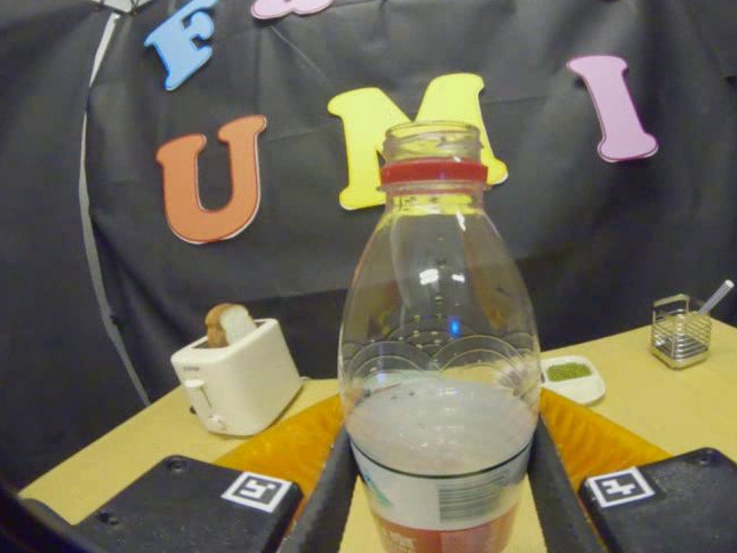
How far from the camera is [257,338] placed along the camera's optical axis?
0.612 m

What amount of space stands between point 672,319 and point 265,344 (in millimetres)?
685

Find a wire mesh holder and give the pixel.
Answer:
(681, 331)

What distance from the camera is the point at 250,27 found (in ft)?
2.377

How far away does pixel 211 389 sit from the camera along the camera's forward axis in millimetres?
506

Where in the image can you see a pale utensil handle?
(717, 295)

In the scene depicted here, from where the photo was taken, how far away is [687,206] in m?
0.591

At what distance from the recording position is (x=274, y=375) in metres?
0.630

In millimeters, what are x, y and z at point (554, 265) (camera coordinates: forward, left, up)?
(692, -381, 19)

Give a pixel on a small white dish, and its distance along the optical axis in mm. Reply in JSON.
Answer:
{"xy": [574, 377], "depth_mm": 479}

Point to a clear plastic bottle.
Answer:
[440, 359]

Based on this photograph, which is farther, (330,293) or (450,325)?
(330,293)

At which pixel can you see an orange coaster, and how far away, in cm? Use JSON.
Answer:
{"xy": [290, 445], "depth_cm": 10.8}

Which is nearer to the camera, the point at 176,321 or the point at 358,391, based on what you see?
the point at 358,391

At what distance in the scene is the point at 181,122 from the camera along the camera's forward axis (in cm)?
79.1

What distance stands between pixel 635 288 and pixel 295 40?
1061 mm

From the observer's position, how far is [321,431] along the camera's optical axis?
4.60 inches

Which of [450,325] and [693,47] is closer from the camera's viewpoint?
[450,325]

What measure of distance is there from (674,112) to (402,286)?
94.9 centimetres

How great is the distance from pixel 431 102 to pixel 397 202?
2.385 feet

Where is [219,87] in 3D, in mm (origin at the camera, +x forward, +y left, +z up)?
(762, 408, 524)

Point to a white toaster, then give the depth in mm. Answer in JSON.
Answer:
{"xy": [234, 383], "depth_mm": 517}

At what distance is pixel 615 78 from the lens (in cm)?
57.3
